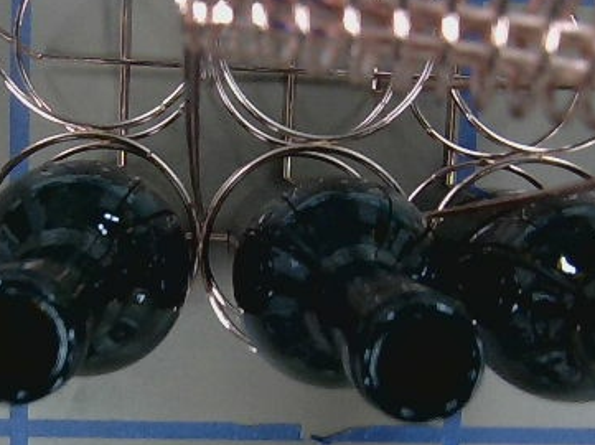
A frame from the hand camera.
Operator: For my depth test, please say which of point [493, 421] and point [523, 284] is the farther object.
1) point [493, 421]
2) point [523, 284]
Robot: 1) point [493, 421]
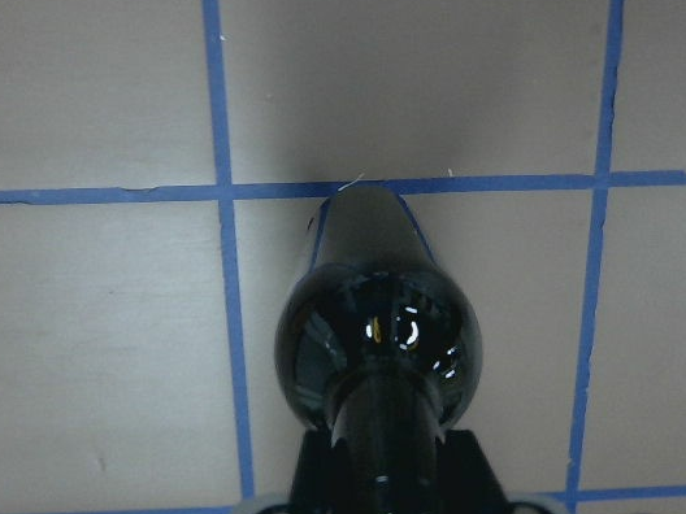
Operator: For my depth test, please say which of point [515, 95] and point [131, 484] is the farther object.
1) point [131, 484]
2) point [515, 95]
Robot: 1) point [131, 484]
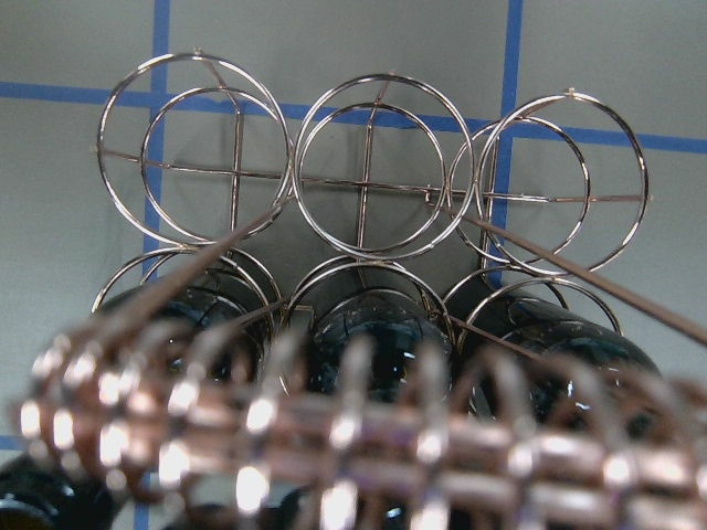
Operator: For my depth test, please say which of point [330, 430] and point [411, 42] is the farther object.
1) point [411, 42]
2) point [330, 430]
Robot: 1) point [411, 42]
